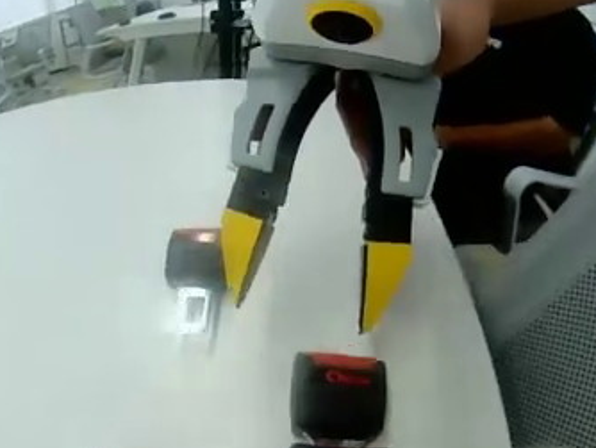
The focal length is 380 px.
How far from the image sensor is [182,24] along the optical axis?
1800mm

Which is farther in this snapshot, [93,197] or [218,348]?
[93,197]

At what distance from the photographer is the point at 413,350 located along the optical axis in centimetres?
22.9

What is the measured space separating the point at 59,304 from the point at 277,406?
0.173 metres

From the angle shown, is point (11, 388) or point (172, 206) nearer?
point (11, 388)

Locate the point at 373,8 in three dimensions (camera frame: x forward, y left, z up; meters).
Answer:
(0.124, -0.030, 0.082)

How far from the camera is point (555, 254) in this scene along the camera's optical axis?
0.222 metres

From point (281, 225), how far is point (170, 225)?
3.65 inches

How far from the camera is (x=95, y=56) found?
8.087 ft

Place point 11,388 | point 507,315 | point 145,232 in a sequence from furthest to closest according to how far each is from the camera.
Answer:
point 145,232, point 507,315, point 11,388

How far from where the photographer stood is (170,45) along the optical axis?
8.349 feet

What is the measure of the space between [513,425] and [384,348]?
119 mm

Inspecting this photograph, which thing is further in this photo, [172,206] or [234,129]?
[172,206]

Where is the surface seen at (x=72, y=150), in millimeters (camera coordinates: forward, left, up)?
(423, 284, 108)

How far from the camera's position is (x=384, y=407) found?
0.575ft

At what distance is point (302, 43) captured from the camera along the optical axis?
0.145 meters

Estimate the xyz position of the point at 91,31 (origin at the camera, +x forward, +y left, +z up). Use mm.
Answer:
(2925, 1846, 1976)

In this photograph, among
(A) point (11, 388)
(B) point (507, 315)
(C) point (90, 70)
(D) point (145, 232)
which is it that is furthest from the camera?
(C) point (90, 70)

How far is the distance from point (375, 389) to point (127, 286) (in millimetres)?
183

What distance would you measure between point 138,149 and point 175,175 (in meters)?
0.090

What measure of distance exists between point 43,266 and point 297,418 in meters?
0.236

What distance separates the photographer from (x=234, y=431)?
6.95 inches

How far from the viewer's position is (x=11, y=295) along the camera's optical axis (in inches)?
9.10
